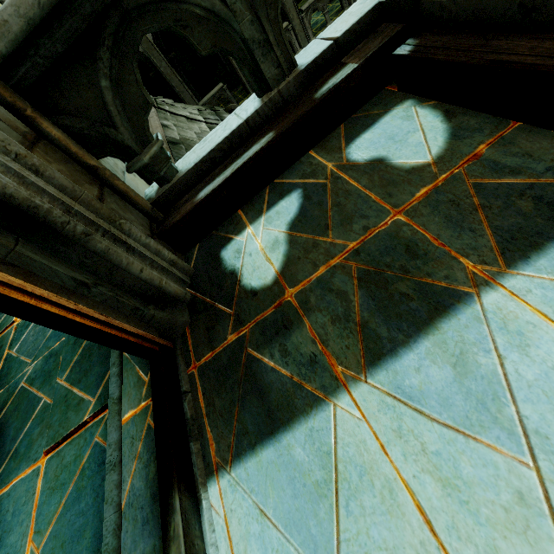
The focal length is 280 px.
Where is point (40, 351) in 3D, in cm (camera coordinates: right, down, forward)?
(-238, 75, 279)

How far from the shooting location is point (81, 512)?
4.89 ft

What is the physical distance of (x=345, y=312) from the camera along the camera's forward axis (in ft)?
3.67

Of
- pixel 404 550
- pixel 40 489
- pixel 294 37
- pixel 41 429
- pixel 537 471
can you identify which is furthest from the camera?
pixel 294 37

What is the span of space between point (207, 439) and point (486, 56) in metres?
1.95

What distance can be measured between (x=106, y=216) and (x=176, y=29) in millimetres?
1030

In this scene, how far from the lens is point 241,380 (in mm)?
1208

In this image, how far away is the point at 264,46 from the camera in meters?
1.58

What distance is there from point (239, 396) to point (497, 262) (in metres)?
1.08

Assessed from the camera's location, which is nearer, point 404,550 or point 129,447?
point 404,550

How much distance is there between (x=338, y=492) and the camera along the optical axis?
0.84 m

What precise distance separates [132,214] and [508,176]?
6.22ft

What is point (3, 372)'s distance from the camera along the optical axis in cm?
298

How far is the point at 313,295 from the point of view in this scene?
1.24m

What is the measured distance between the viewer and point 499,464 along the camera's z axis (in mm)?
700

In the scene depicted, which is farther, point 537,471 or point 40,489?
point 40,489

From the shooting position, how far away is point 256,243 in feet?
5.31

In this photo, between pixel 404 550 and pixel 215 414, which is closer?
pixel 404 550

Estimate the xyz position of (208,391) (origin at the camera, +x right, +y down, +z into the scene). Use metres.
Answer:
(-0.31, 0.52, 1.27)

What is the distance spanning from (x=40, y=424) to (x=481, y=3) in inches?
143

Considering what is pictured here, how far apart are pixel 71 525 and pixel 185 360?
1094 millimetres

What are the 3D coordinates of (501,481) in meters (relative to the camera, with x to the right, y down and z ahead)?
(0.55, 0.51, 0.68)

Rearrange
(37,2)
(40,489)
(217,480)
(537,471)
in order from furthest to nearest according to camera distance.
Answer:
1. (40,489)
2. (37,2)
3. (217,480)
4. (537,471)
